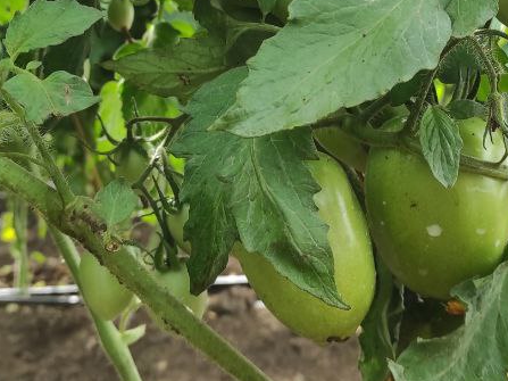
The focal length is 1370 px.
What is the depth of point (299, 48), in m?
0.441
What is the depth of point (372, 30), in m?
0.442
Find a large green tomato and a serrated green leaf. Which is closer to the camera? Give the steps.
Large green tomato: at (440, 215), depth: about 52.7 cm
Serrated green leaf: at (364, 30), depth: about 44.2 cm
Compare the depths: 44.2 < 52.7
Answer: serrated green leaf
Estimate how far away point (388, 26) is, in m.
0.442
